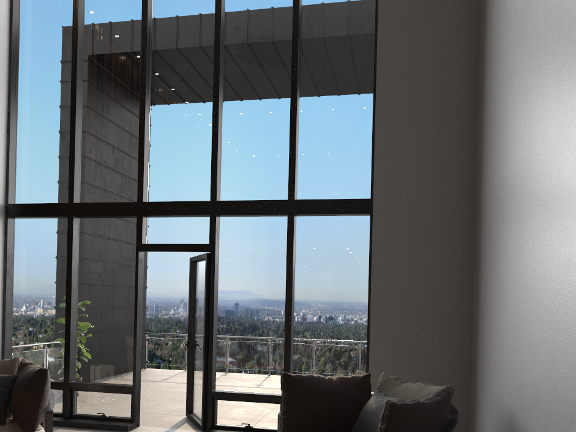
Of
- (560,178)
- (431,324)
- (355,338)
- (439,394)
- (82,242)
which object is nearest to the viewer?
(560,178)

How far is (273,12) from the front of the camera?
20.3 ft

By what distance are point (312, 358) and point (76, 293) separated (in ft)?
9.35

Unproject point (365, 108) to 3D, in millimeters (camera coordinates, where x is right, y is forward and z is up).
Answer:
(799, 5796, 1098)

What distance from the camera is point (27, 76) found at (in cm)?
671

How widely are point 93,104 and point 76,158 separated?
2.17ft

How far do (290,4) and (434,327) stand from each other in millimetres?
3730

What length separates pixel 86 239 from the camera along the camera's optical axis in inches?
245

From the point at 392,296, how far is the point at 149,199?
2.92 metres

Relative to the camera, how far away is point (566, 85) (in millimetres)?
2406

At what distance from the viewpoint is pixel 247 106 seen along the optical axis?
6.07m

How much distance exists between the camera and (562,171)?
7.81ft

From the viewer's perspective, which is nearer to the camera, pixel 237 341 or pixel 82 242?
pixel 237 341

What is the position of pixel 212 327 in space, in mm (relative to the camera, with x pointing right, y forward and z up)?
(-810, 5647, -1192)

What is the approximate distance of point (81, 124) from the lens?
646 centimetres

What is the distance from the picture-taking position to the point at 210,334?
18.5ft

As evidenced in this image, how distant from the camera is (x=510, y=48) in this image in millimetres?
3757

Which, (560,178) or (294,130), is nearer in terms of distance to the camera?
(560,178)

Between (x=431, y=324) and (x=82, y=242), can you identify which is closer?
(x=431, y=324)

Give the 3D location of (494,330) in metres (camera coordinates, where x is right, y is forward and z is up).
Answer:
(1.50, 3.80, -0.82)

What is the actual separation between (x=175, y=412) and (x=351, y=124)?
13.4 feet

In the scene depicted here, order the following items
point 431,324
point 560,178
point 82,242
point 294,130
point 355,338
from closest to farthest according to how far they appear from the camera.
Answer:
point 560,178 < point 431,324 < point 355,338 < point 294,130 < point 82,242

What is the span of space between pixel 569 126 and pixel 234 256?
401 cm
